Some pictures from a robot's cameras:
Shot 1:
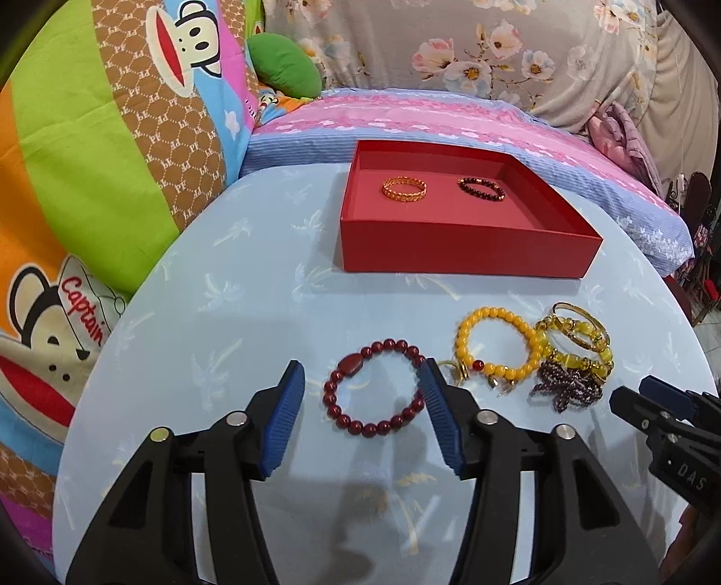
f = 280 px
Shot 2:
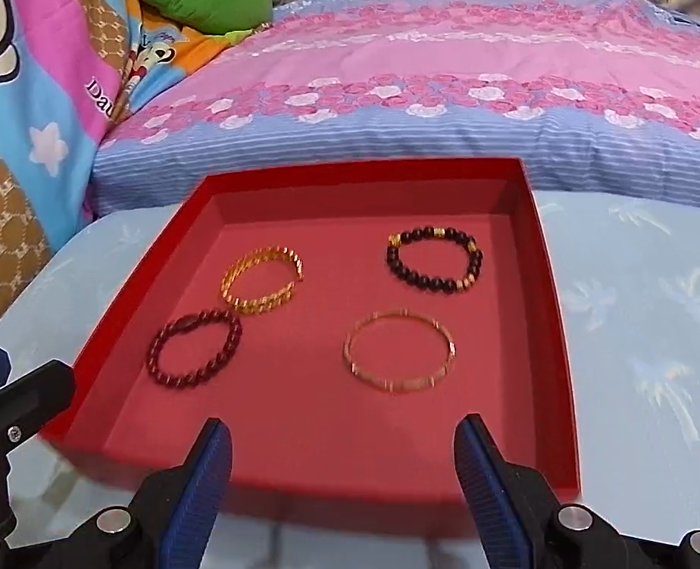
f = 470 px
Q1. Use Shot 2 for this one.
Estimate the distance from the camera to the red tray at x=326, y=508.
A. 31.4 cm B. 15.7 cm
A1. B

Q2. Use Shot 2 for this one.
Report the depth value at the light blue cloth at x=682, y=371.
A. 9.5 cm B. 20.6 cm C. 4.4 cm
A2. B

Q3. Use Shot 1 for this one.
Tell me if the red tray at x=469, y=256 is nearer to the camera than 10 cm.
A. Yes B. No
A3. B

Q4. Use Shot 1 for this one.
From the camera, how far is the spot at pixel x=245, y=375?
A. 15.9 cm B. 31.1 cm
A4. A

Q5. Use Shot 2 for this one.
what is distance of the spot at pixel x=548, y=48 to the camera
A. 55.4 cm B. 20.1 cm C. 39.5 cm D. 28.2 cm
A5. A

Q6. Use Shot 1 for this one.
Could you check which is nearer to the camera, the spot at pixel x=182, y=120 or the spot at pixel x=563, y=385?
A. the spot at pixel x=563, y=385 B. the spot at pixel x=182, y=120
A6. A

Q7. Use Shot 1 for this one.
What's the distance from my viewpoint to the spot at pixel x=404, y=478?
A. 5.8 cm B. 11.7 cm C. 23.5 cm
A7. B

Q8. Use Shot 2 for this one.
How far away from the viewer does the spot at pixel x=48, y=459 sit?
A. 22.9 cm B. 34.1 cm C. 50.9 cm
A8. A

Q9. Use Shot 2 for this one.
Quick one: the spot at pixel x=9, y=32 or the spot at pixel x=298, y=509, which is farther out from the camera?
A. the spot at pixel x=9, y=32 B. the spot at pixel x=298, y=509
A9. A

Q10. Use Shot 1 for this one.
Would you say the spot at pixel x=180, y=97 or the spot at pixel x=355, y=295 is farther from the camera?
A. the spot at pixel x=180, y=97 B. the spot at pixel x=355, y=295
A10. A

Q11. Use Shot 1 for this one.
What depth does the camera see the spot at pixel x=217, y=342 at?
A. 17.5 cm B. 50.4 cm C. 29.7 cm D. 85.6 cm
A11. A

